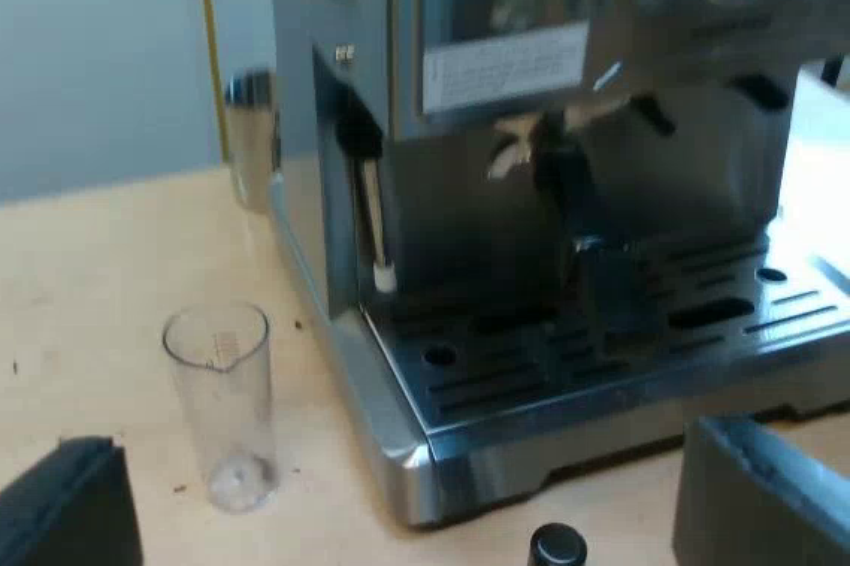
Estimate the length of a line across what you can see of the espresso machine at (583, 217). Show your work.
True size: about 34.4 cm
Edges: (274, 217), (776, 217)
Apparent size = 776 - 274 = 502 px
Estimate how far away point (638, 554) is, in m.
0.472
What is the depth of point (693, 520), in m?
0.115
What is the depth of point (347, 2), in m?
0.390
